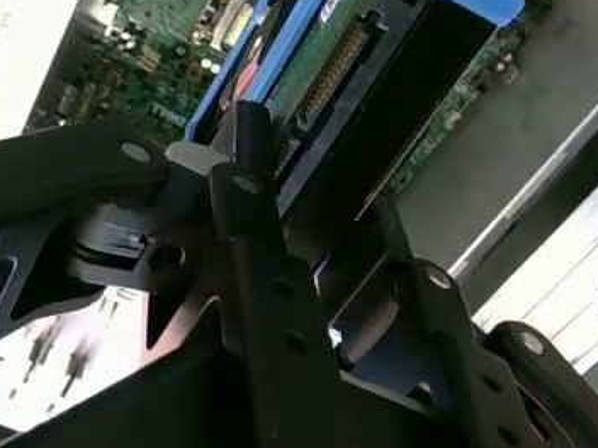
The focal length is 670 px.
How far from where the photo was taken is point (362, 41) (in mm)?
126

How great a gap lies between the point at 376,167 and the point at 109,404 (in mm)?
79

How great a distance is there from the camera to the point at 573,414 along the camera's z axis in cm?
10.7

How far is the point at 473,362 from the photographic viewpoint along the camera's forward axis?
9.8 cm

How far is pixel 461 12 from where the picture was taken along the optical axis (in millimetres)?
119

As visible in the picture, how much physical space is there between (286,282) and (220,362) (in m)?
0.016

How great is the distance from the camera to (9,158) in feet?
0.299

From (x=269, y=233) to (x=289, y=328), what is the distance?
0.021 metres

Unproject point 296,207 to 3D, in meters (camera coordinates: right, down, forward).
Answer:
(-0.001, -0.003, 0.138)

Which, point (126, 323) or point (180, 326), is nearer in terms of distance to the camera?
point (180, 326)

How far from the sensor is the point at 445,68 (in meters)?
0.125

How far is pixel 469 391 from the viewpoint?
0.092 m

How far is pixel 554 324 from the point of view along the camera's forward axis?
0.618 metres

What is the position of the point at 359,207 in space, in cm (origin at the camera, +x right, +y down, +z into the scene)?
(1.2, -0.3, 13.8)

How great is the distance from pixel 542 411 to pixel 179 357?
0.062m

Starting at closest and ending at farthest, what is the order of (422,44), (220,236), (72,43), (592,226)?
1. (220,236)
2. (422,44)
3. (72,43)
4. (592,226)

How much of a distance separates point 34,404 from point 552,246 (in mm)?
498

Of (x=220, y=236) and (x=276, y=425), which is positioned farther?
(x=220, y=236)

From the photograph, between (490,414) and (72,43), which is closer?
(490,414)

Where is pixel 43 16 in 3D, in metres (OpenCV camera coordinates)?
(-0.117, -0.095, 0.297)

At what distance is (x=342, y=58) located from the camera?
13.0cm

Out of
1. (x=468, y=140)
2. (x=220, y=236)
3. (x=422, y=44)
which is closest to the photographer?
(x=220, y=236)
